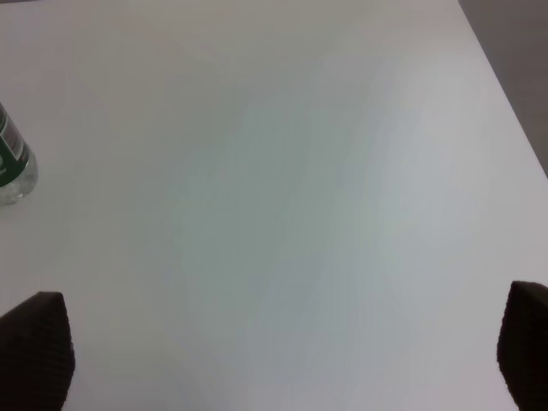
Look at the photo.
How far is the bottle beyond where the jaws currently end, along the gripper axis, in cm?
Answer:
29.3 cm.
Determine if the bottle is positioned left of the end effector. (Y/N)
Answer:
Y.
